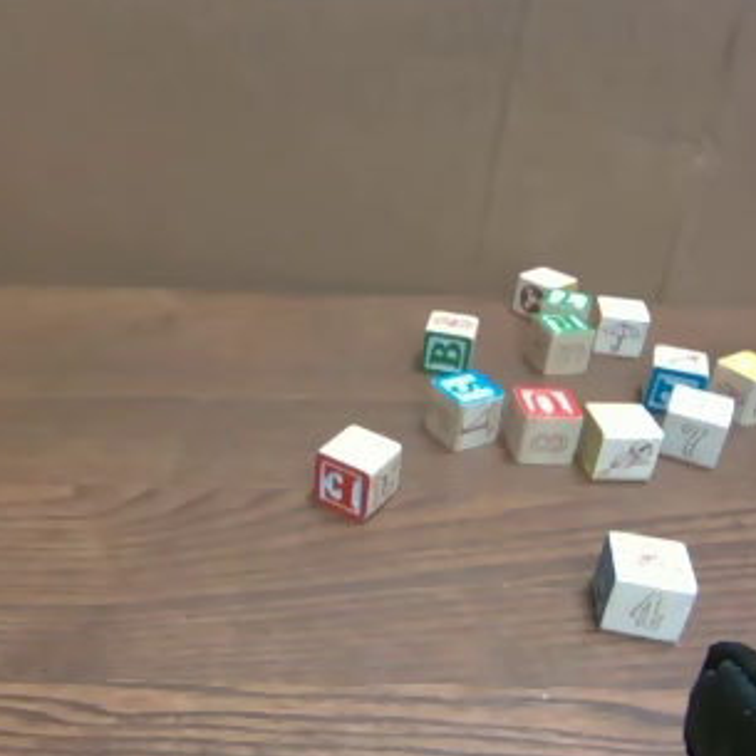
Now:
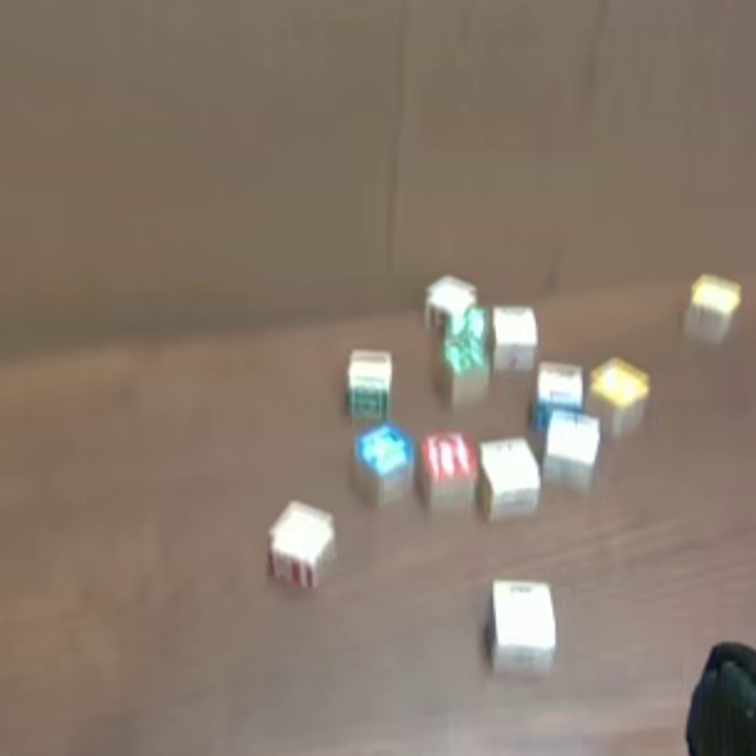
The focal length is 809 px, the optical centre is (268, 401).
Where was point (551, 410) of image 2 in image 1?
[672, 381]
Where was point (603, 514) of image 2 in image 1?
[739, 491]
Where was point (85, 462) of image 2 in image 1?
[108, 373]
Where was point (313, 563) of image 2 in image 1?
[373, 480]
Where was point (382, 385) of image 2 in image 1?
[468, 334]
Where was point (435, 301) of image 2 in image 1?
[529, 280]
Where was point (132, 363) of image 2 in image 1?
[179, 302]
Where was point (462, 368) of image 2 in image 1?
[562, 329]
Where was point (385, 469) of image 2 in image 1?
[469, 401]
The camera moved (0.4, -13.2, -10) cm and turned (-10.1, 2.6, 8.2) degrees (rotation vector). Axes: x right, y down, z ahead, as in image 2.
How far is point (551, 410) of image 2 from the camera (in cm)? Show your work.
In image 1: (672, 381)
Lens distortion: small
Corrected for the turn = (672, 381) rotated by (10.1, -2.6, -8.2) degrees = (620, 183)
Parallax in y = 183 - 410 = -227 px
Pixels from centre = 183 - 401 = -218 px
Depth = (focal length * move down - pixels from centre * move ahead) / parallax = (809 * (-13.2) - (-218) * (-10)) / (-227) = (-10678.8 - 2180) / (-227) = -12858.8 / (-227) = 56.6 cm
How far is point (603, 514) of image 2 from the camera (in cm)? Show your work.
In image 1: (739, 491)
Lens distortion: small
Corrected for the turn = (739, 491) rotated by (10.1, -2.6, -8.2) degrees = (690, 284)
Parallax in y = 284 - 514 = -230 px
Pixels from centre = 284 - 401 = -117 px
Depth = (focal length * move down - pixels from centre * move ahead) / parallax = (809 * (-13.2) - (-117) * (-10)) / (-230) = (-10678.8 - 1170) / (-230) = -11848.8 / (-230) = 51.5 cm
